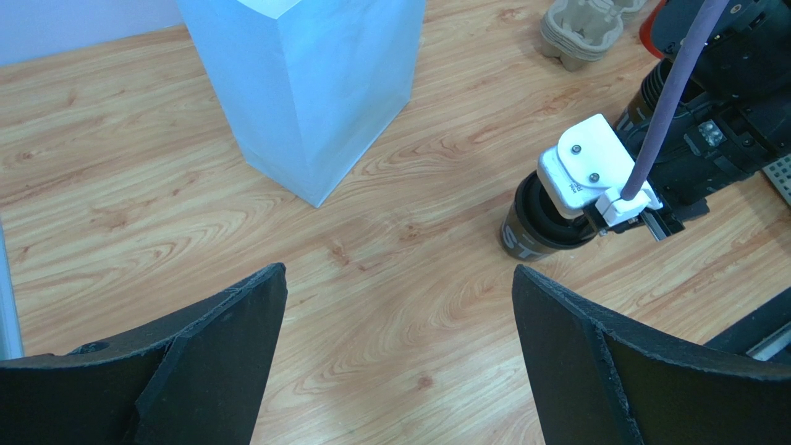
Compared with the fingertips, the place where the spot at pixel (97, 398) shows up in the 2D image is lower.
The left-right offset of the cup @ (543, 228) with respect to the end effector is 13.8 centimetres to the right.
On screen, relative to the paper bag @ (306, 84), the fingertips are lower.
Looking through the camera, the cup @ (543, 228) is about 39.1 centimetres away.
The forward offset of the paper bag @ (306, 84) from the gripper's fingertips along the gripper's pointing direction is 20.1 centimetres.
